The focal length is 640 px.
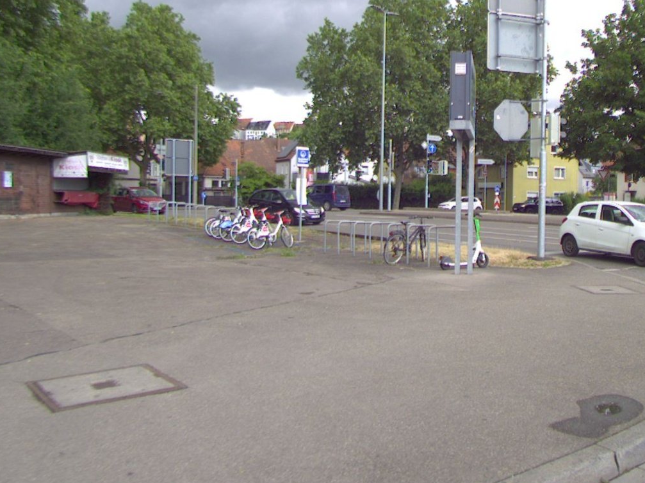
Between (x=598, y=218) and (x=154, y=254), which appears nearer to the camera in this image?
(x=598, y=218)

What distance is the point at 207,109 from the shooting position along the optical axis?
213 feet

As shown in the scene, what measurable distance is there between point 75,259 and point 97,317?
7.68 meters

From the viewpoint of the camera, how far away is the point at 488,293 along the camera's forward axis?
31.9 feet

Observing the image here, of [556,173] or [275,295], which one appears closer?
[275,295]

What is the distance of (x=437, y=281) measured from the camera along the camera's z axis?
11142 mm

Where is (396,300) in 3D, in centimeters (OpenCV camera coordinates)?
(108, 83, 915)

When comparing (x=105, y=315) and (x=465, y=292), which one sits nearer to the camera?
(x=105, y=315)

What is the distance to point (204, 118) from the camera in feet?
209

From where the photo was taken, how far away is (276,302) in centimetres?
904

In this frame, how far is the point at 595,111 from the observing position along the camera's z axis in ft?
135

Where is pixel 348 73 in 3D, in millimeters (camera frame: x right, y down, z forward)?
(2206, -13591, 53046)

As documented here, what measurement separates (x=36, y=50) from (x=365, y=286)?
30.3 m

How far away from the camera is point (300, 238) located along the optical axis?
21396 mm

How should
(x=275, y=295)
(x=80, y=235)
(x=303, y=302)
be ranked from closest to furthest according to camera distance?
(x=303, y=302) → (x=275, y=295) → (x=80, y=235)

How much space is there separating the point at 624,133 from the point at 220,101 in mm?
41070

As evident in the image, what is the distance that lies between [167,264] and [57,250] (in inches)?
187

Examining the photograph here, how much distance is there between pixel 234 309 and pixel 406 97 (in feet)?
155

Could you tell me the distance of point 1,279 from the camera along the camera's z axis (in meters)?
11.3

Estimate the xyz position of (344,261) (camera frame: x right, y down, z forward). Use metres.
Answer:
(0.52, 0.44, 14.49)

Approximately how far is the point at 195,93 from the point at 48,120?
32739 mm

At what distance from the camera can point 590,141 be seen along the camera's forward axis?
139 ft

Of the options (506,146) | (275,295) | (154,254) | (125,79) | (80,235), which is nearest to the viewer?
(275,295)
